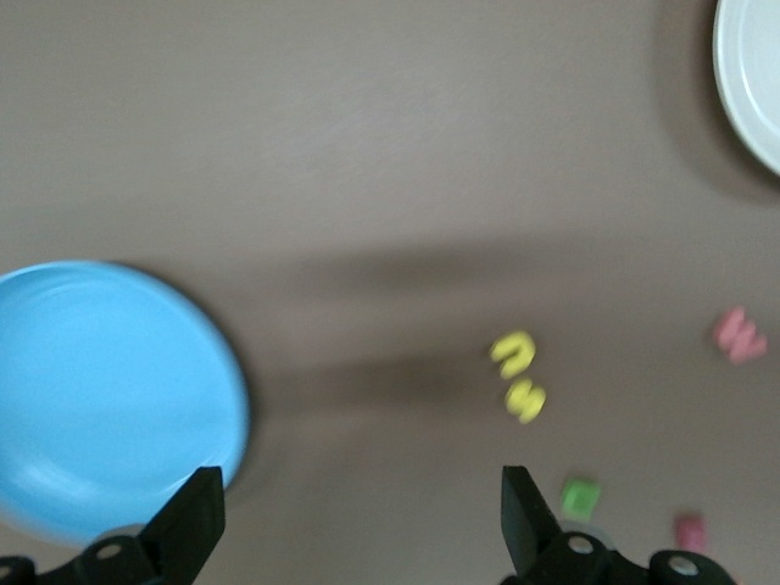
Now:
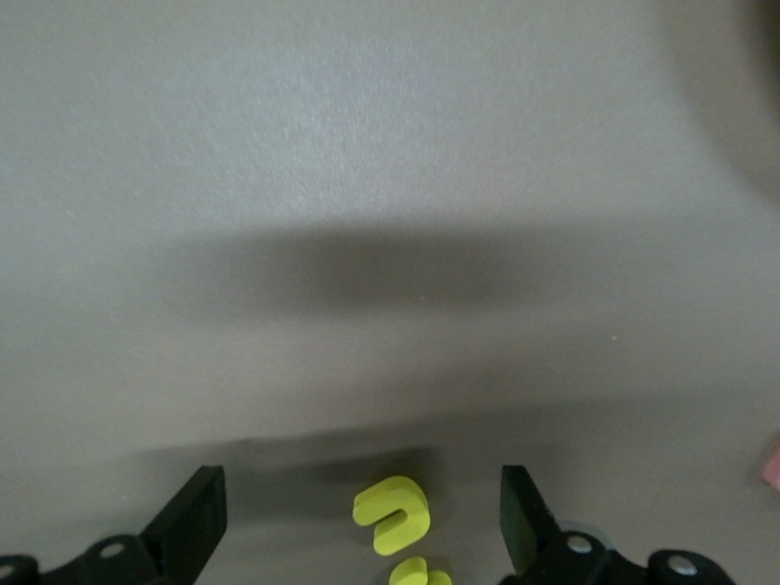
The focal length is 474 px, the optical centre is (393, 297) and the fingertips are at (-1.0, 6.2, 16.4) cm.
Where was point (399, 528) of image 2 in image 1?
[517, 359]
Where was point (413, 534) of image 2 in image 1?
[524, 364]
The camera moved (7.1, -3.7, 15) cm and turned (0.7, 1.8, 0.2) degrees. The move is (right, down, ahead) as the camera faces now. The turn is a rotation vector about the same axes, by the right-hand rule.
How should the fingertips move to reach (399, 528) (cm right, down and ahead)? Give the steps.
Same point in image 1: (517, 359)
Lens distortion: small
With the camera's turn undone = (517, 359) rotated by (-0.7, -1.8, -0.2) degrees = (502, 364)
Disparity in y = 364 - 528 = -164 px
Pixels from centre = 364 - 297 = 67 px
Depth = (focal length * move down - pixels from centre * move ahead) / disparity = (474 * (-3.7) - 67 * 15) / (-164) = (-1753.8 - 1005) / (-164) = -2758.8 / (-164) = 16.8 cm
Right of the camera = (x - centre x) * depth / focal length = (399 - 393) * 16.8 / 474 = 0.2 cm
Down from the camera = (y - centre y) * depth / focal length = (528 - 297) * 16.8 / 474 = 8.2 cm
From the fingertips = (right, down, depth) - fingertips = (0.2, 8.2, 16.8) - (-1.0, 6.2, 16.4) = (1.2, 2.0, 0.4) cm
If I closed now, would that point be between the fingertips? no
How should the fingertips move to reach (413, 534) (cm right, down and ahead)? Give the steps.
Same point in image 1: (524, 364)
Lens distortion: small
With the camera's turn undone = (524, 364) rotated by (-0.7, -1.8, -0.2) degrees = (509, 369)
Disparity in y = 369 - 534 = -165 px
Pixels from centre = 369 - 297 = 72 px
Depth = (focal length * move down - pixels from centre * move ahead) / disparity = (474 * (-3.7) - 72 * 15) / (-165) = (-1753.8 - 1080) / (-165) = -2833.8 / (-165) = 17.2 cm
Right of the camera = (x - centre x) * depth / focal length = (413 - 393) * 17.2 / 474 = 0.7 cm
Down from the camera = (y - centre y) * depth / focal length = (534 - 297) * 17.2 / 474 = 8.6 cm
From the fingertips = (right, down, depth) - fingertips = (0.7, 8.6, 17.2) - (-1.0, 6.2, 16.4) = (1.7, 2.4, 0.8) cm
If I closed now, would that point be between the fingertips? no
